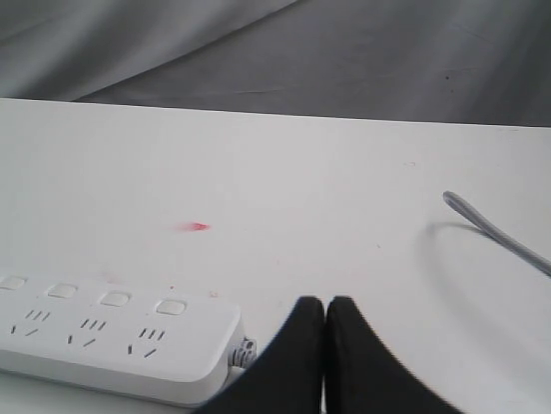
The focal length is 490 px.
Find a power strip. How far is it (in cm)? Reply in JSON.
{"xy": [107, 337], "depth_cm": 31.6}
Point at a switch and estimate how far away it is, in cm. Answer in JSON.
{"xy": [170, 307], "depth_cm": 33.8}
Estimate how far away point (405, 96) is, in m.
1.22
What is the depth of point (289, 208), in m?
0.50
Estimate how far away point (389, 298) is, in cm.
38.9
